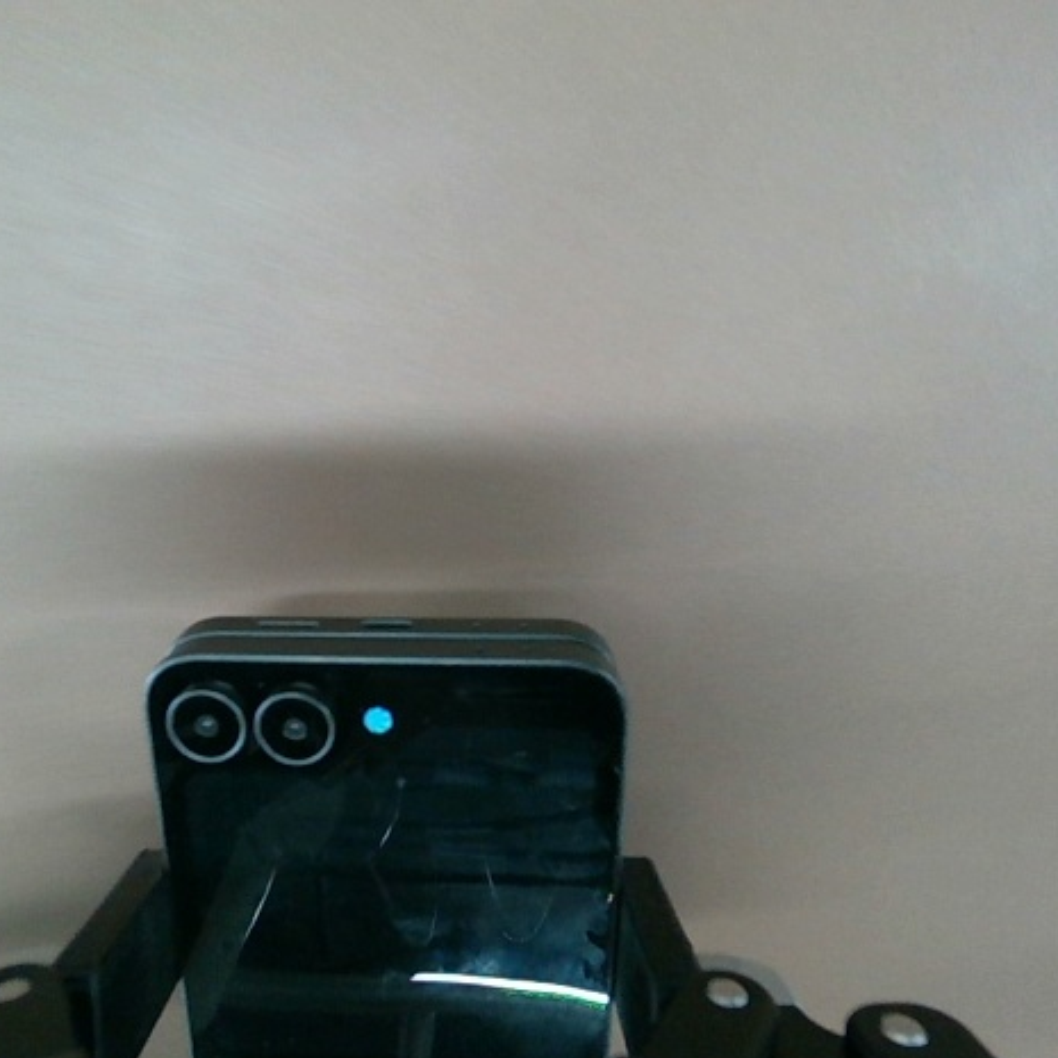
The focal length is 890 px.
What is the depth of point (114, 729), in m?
0.169
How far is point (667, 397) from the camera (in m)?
0.175
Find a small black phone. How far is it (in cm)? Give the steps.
Position in the image: (390, 790)
Edge pixels: (168, 851), (621, 855)
Size in pixels = sqrt((621 - 168)**2 + (855 - 851)**2) = 453 px
Actual size ~ 7.1 cm
Distance from the camera = focal length * actual size / size in pixels = 890 * 7.1 / 453 = 13.9 cm
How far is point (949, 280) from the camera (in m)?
0.180
